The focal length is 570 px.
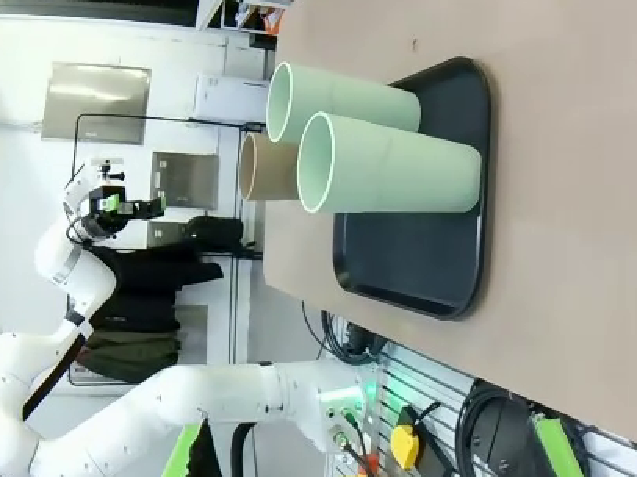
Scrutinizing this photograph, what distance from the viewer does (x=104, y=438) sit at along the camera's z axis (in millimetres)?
884

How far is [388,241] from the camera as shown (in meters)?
0.685

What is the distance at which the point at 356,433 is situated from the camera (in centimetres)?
98.3

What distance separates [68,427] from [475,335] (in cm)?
439.5

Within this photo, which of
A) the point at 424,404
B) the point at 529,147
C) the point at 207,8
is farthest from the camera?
the point at 207,8

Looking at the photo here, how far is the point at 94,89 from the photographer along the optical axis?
397.8 cm

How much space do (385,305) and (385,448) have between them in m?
0.401

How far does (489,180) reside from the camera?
0.507 m

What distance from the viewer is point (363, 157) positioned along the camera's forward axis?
0.456 m

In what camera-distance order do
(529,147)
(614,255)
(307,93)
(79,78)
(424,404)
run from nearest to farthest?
(614,255)
(529,147)
(307,93)
(424,404)
(79,78)

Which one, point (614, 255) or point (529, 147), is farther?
point (529, 147)

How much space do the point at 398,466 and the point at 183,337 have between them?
363.5cm

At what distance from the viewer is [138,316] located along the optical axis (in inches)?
155.86

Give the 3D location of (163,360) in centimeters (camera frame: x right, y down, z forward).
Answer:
(-116.3, 89.4, 405.7)

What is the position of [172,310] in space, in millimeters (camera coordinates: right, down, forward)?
(-1089, 525, 4114)

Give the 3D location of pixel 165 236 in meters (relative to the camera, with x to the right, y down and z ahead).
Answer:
(-1.166, -0.020, 4.212)

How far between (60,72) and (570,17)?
13.870 ft

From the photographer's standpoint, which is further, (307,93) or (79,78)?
(79,78)

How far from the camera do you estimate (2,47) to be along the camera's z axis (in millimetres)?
3711

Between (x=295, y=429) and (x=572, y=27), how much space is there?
3.497 meters

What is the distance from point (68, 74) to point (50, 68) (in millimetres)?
150

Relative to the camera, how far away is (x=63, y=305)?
400.5cm

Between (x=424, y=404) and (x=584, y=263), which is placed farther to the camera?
(x=424, y=404)
